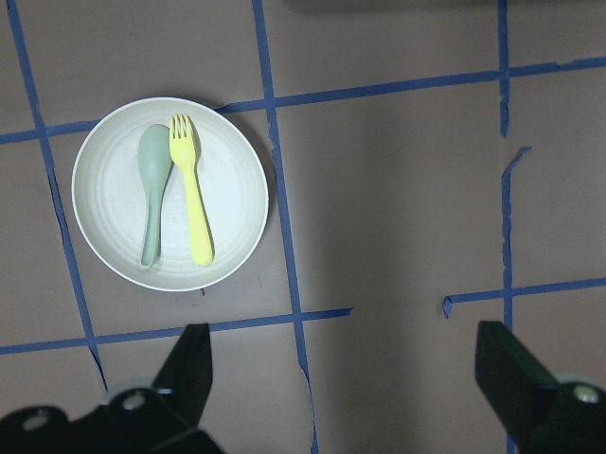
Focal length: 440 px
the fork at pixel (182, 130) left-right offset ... 14.8 cm to the left
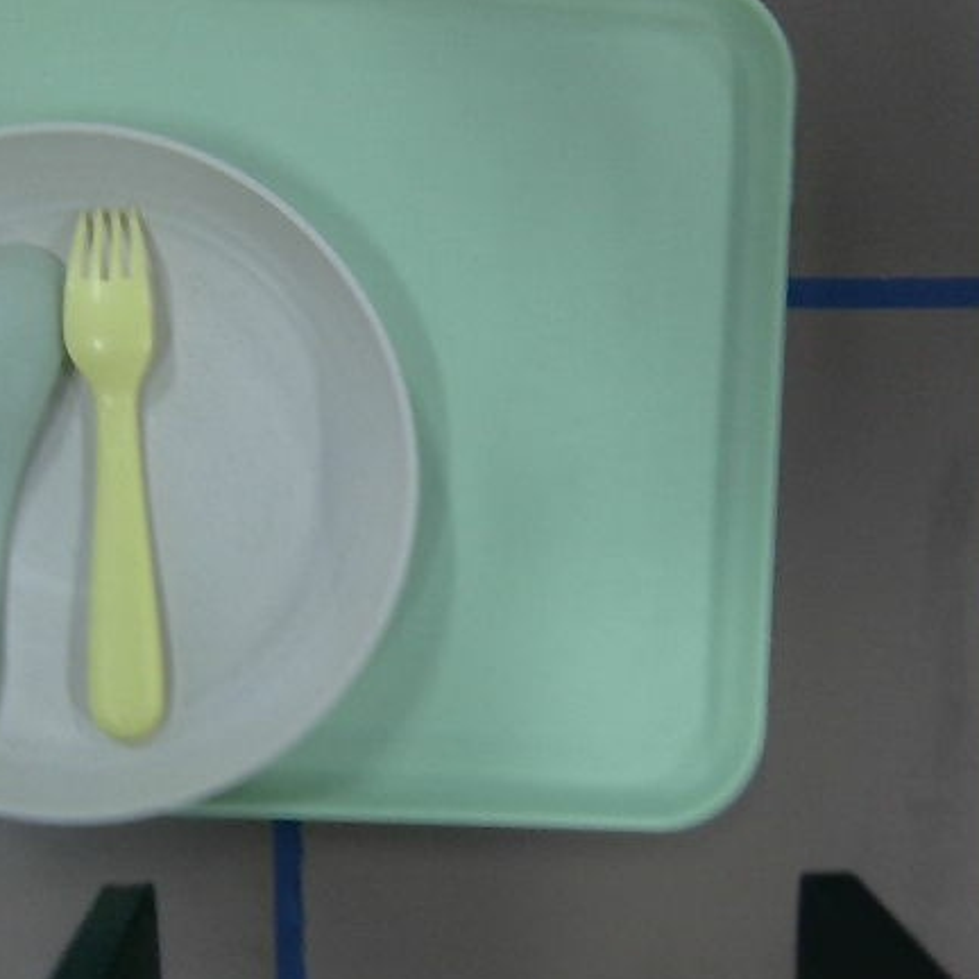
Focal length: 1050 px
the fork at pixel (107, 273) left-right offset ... 10.1 cm to the left
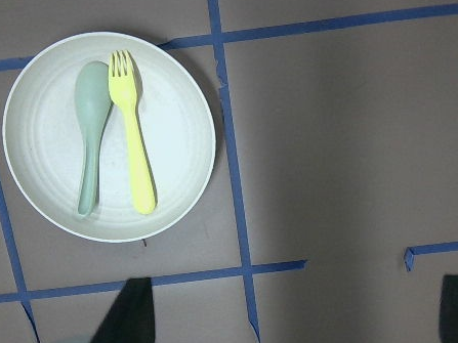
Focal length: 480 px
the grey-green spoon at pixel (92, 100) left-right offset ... 17.8 cm to the left
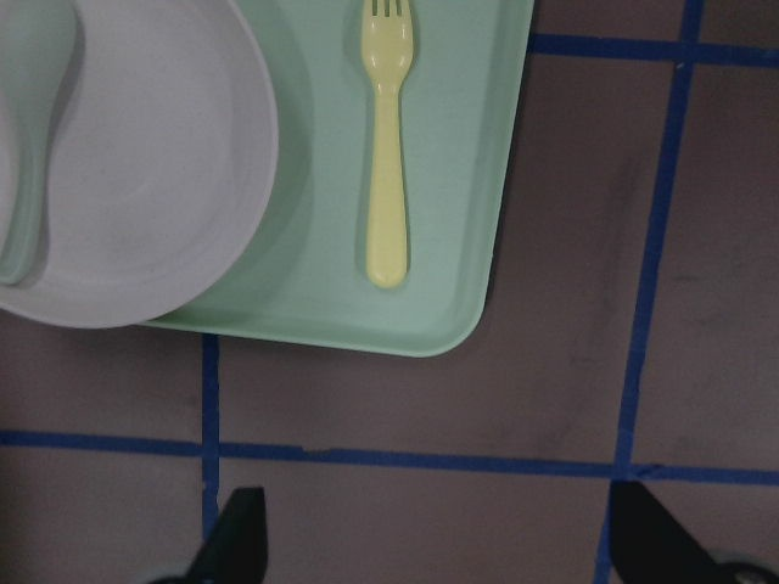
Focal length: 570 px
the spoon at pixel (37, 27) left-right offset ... 18.5 cm to the left
